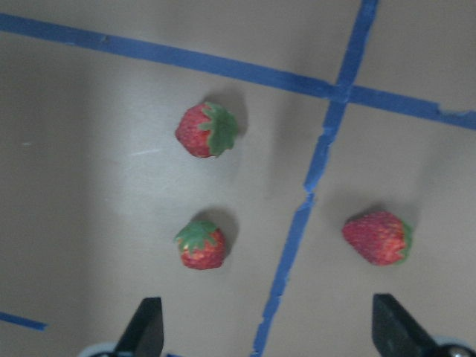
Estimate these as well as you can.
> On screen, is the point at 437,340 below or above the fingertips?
Below
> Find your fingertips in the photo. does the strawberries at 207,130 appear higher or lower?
Higher
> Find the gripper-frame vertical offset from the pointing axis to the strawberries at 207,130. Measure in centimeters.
8.1 centimeters up
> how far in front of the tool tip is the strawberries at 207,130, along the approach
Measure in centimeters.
Roughly 2.7 centimeters
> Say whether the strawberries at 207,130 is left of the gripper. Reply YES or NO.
YES
